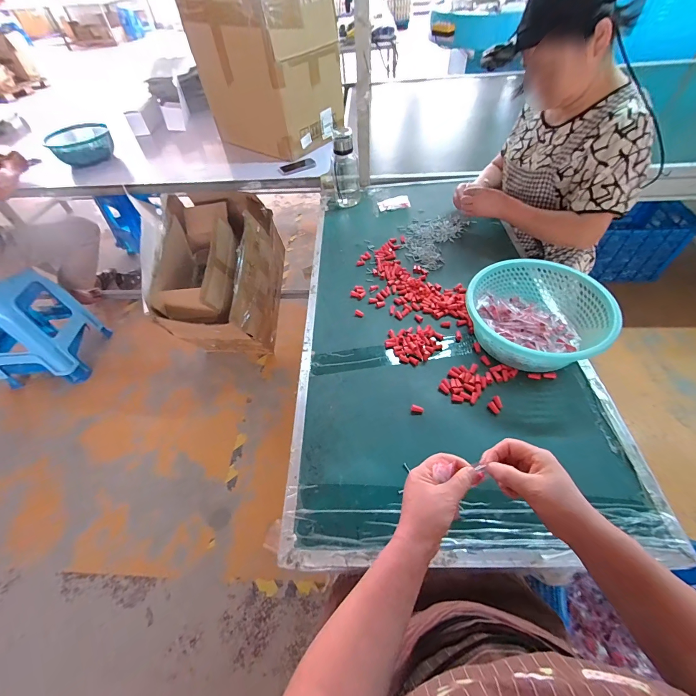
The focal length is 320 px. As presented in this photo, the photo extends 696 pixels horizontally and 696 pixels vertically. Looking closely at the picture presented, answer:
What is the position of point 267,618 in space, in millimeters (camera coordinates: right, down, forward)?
(-258, 868, 1030)

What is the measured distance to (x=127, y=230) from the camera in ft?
6.915

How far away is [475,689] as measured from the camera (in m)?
0.211

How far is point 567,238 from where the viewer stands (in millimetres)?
900

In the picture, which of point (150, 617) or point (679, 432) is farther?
point (679, 432)

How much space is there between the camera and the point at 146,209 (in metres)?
1.328

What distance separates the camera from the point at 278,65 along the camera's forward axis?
115.1cm

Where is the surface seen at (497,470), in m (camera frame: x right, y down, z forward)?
(0.183, 0.150, 0.394)

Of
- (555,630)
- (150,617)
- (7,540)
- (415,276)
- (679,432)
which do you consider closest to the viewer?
(555,630)

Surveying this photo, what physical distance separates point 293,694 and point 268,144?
5.577ft

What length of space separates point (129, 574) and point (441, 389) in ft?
4.190

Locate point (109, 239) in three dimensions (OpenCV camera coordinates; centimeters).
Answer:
(-167.5, -76.2, 225.1)

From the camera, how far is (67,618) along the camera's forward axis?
1.049 meters

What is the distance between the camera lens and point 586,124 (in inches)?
30.95

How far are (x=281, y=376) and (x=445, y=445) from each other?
3.814 feet

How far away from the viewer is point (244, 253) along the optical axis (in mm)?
1329

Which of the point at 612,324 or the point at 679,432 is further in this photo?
the point at 679,432

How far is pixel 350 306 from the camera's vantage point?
2.698ft

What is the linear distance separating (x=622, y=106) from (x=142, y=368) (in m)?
2.082

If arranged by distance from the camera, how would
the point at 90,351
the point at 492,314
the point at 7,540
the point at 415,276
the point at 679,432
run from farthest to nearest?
the point at 90,351, the point at 679,432, the point at 7,540, the point at 415,276, the point at 492,314

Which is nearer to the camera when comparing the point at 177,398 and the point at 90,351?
the point at 177,398

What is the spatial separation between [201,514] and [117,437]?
1.914 feet

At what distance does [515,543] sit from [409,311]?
0.507 meters
